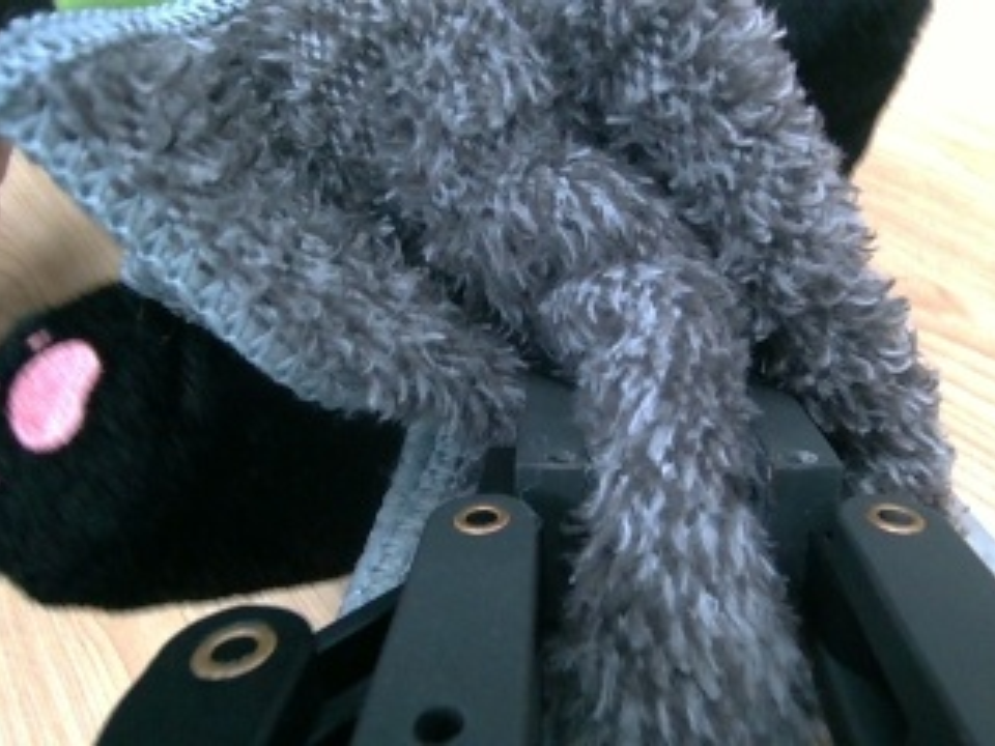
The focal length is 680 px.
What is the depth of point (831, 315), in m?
0.092
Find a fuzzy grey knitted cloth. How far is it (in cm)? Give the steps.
Location: (421, 188)
Endpoints: (359, 410), (775, 44)
Size in pixels = √((775 − 359)² + (410 − 44)²) = 554 px
Actual size ≈ 7.4 cm
Depth = focal length × actual size ÷ size in pixels = 680 × 7.4 ÷ 554 = 9.1 cm
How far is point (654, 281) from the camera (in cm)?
8.9
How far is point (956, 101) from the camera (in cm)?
23.1
